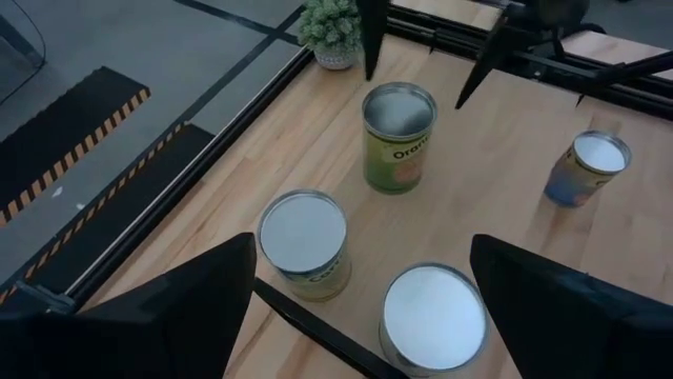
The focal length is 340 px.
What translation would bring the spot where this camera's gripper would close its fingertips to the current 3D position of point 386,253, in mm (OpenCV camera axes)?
(37, 41, 230)

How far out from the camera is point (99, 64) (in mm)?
2129

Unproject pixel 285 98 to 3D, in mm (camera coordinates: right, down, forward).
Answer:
(-104, -184, 664)

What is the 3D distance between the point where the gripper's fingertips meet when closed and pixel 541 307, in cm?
4.9

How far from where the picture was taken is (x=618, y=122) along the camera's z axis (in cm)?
57.6

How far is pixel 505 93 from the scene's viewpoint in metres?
0.434

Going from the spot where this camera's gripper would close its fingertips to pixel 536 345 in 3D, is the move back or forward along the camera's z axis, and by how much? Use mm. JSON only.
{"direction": "back", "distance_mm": 31}

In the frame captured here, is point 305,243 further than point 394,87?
No

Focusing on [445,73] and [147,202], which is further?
[147,202]

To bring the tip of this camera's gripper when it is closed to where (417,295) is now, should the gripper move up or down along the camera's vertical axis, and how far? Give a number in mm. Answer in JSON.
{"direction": "down", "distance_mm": 49}

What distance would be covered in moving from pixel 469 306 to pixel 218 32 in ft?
8.062

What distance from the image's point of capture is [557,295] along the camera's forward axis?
7.1cm

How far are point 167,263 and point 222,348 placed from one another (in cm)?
48.9

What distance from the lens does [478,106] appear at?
426 mm

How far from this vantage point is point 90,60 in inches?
84.98

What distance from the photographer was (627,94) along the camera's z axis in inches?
23.00

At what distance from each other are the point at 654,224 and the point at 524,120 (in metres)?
0.275

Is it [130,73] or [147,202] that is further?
[130,73]

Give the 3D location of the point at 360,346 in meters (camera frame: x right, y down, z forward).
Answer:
(0.018, 0.128, 0.283)

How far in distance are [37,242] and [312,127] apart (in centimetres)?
161.7

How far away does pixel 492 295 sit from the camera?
9.5 centimetres

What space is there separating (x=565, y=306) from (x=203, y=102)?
2058mm

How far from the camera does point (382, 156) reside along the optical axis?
1.044 feet

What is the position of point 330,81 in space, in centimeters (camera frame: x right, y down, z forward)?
(-1.6, -22.1, 67.8)

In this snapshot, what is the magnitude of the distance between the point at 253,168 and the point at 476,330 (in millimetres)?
457

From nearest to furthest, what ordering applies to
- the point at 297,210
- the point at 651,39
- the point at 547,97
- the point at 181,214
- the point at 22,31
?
the point at 297,210 → the point at 547,97 → the point at 181,214 → the point at 651,39 → the point at 22,31

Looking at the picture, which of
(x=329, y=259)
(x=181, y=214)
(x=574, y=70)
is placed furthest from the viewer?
(x=574, y=70)
